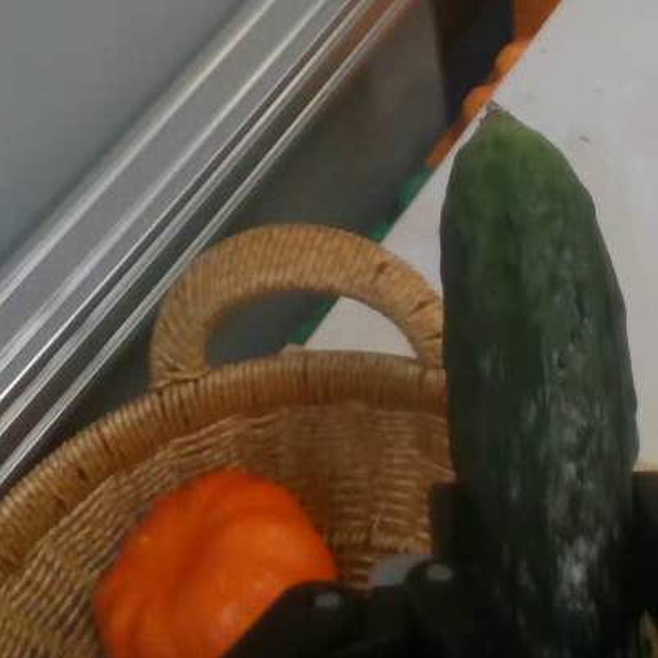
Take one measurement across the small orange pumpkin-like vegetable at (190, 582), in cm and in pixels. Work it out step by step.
Actual size ≈ 8.0 cm
Edges: (103, 650), (298, 500)
Apparent size = √((298 - 103)² + (650 - 500)²) = 246 px
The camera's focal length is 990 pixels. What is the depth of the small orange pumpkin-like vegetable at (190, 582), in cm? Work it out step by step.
Depth = focal length × actual size / apparent size = 990 × 8.0 / 246 = 32.2 cm
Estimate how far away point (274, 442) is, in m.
0.376
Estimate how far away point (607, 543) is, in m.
0.160
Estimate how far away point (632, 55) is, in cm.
54.2
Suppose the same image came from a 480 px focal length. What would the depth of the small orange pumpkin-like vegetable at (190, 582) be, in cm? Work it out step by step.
Depth = focal length × actual size / apparent size = 480 × 8.0 / 246 = 15.6 cm
